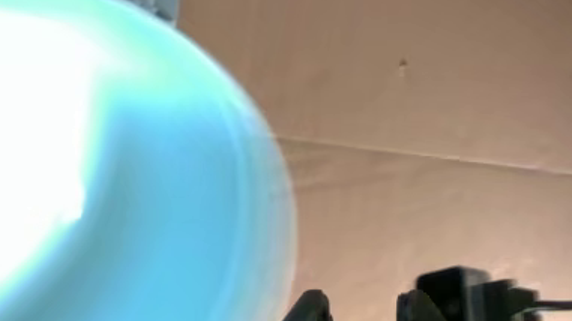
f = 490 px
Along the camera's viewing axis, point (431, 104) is six hundred thirty-three millimetres out.
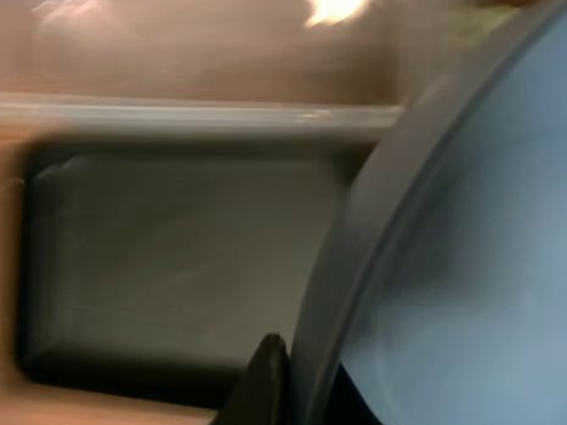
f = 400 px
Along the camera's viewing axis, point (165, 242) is three hundred eighteen millimetres out.
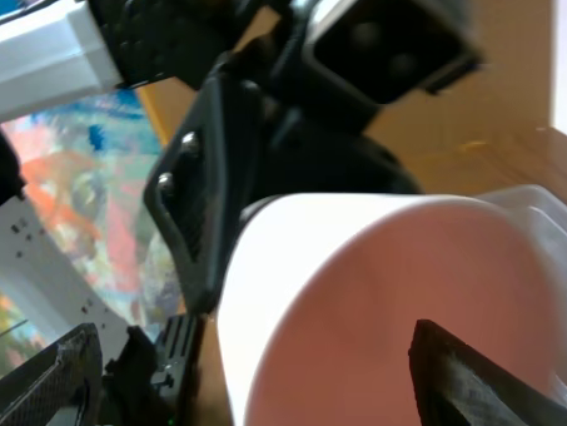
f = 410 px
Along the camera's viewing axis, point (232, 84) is one hundred forty-three millimetres out.
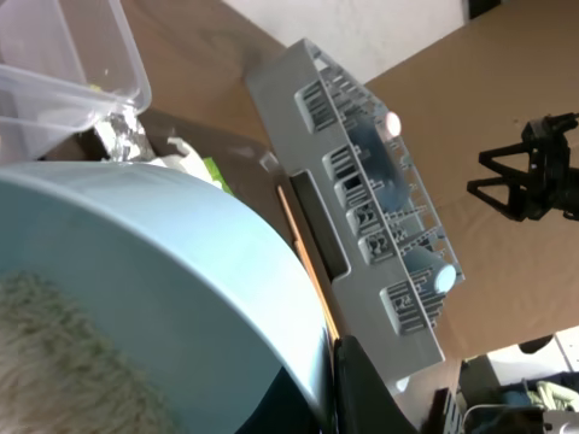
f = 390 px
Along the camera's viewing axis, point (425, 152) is one thousand forty-seven millimetres out.
